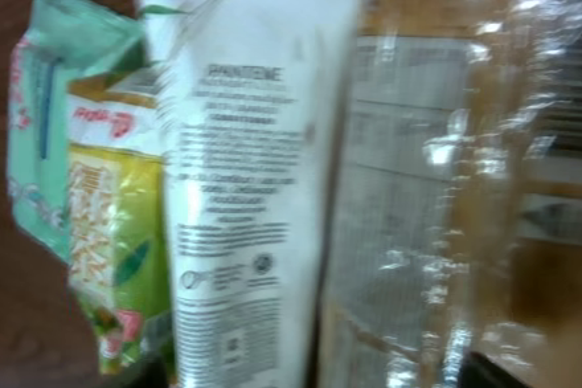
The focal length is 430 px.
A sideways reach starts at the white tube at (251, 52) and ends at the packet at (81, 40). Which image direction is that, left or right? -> left
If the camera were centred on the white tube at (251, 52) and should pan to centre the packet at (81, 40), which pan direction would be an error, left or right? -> right
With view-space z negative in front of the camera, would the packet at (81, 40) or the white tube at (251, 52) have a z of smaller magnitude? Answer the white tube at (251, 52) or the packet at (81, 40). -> the white tube
